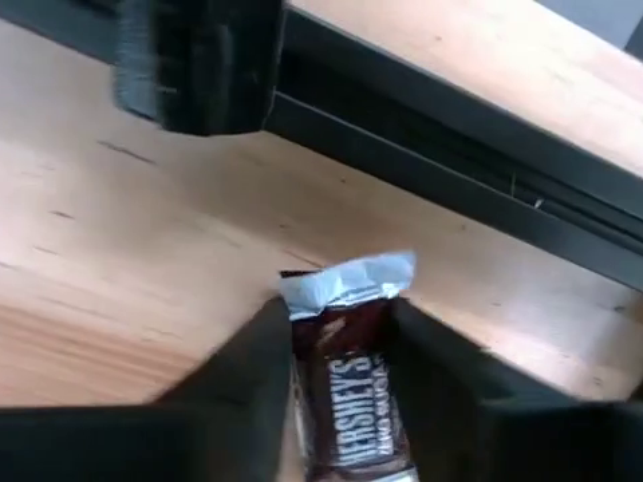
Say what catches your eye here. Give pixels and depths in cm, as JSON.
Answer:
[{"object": "black frame rail", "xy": [493, 169], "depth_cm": 7.4}]

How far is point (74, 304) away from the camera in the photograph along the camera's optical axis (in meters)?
0.08

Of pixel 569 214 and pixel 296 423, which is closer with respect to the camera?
pixel 569 214

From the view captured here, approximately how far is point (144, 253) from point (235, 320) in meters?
0.02

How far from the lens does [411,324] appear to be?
87 millimetres

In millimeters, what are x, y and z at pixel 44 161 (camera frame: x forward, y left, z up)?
(70, 47, 13)

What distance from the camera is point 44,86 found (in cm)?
6.6

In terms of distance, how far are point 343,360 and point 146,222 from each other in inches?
1.86

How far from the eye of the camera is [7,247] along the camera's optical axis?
7.5 cm

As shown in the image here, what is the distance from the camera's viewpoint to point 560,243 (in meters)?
0.08

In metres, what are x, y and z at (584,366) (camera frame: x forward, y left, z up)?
(0.094, -0.056, -0.027)

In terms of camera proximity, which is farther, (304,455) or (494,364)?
(304,455)

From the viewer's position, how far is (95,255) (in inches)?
3.05

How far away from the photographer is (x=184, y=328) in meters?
0.09

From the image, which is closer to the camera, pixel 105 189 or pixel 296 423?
pixel 105 189

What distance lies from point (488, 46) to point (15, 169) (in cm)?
8.1

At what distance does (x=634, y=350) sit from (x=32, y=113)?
126 mm

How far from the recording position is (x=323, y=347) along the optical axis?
0.09 metres
